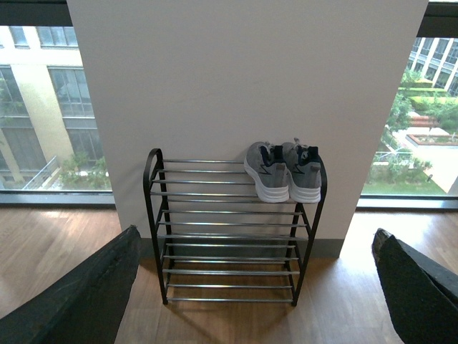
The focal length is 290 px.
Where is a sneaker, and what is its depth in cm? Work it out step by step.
Position in the image: (265, 164)
Edge pixels: (263, 143), (268, 202)
Apparent size = √((268 - 263)² + (202 - 143)²) = 59 px
Real size ≈ 15.2 cm
Distance from the camera = focal length × real size / apparent size = 290 × 15.2 / 59 = 74.7 cm
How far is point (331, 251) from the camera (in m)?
1.068
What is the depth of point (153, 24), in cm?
63.1
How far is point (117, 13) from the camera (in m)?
0.620
